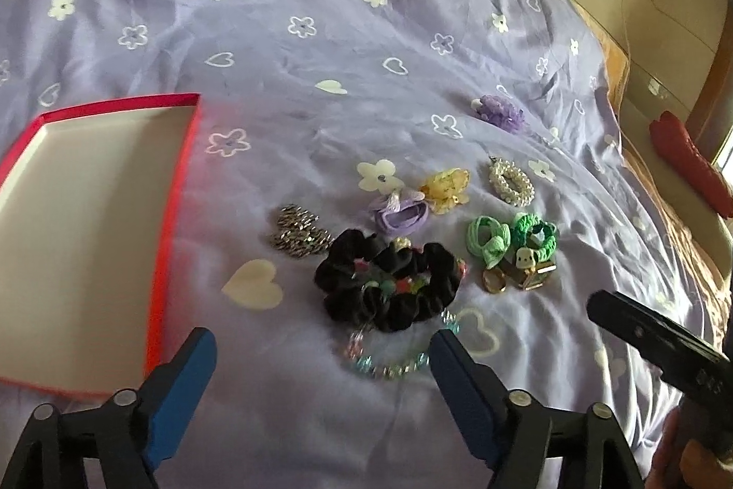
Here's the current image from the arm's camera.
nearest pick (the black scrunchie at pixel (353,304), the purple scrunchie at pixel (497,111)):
The black scrunchie.
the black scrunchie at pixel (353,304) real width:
52 mm.
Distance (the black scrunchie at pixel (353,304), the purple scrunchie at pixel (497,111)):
374 mm.
